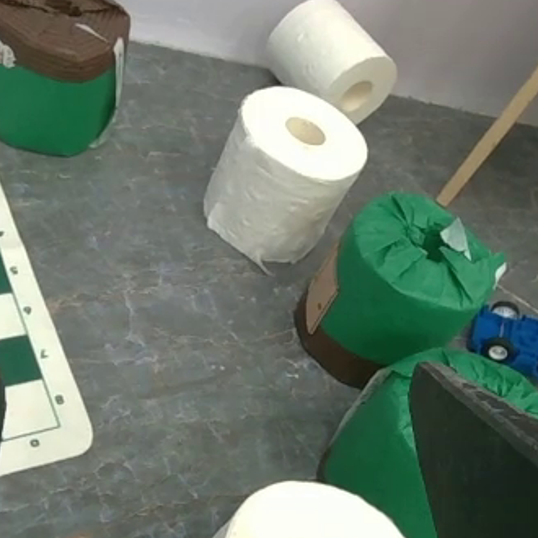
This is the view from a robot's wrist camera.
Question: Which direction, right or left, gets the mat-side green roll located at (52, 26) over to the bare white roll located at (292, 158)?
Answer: right

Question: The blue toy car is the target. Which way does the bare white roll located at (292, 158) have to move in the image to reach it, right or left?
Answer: right

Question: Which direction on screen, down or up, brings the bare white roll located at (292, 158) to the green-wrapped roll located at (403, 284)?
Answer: down

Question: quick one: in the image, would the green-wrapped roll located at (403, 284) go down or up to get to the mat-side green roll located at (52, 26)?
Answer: up

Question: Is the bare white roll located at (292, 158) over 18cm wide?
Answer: no

